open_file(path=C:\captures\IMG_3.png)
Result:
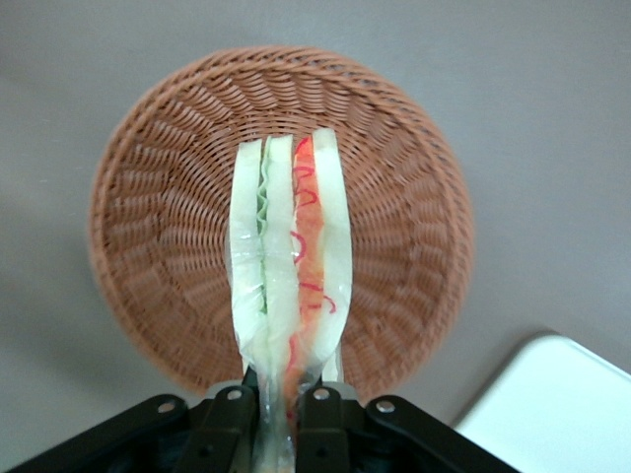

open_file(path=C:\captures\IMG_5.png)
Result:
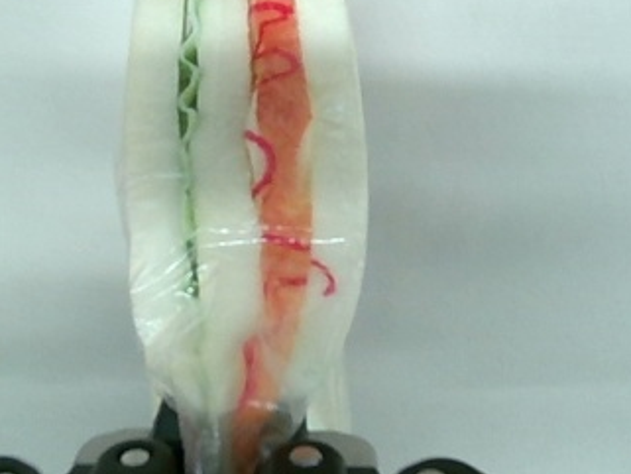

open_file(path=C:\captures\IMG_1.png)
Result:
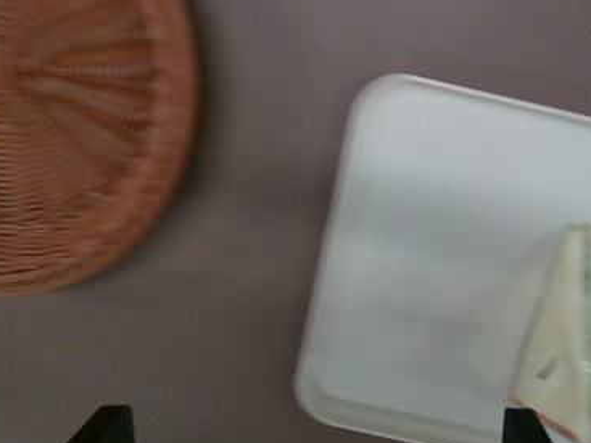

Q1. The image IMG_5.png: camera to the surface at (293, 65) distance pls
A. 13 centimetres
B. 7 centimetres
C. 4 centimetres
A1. A.

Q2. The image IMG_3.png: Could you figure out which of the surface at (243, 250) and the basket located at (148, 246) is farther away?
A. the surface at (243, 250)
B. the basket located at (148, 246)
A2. B.

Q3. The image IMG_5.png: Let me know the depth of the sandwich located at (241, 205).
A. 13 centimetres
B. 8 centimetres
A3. A.

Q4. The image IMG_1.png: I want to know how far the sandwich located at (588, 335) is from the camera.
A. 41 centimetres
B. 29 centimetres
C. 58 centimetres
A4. A.

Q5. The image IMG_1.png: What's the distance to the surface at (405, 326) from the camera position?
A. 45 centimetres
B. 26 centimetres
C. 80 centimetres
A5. A.

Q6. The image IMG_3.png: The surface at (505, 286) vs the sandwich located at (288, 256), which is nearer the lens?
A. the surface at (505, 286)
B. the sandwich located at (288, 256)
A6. B.

